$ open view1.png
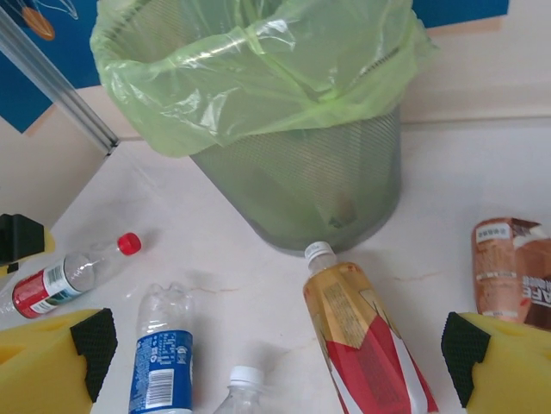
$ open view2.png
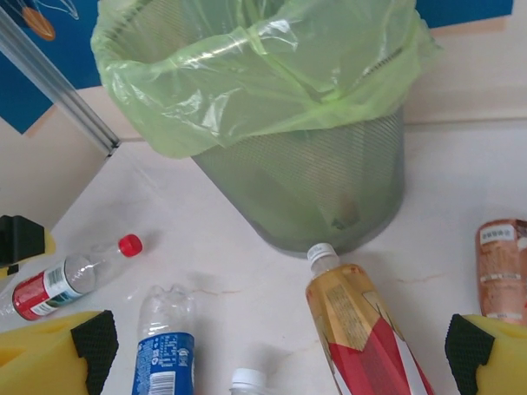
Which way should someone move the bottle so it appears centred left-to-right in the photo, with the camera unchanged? right
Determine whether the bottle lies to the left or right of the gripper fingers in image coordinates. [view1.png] left
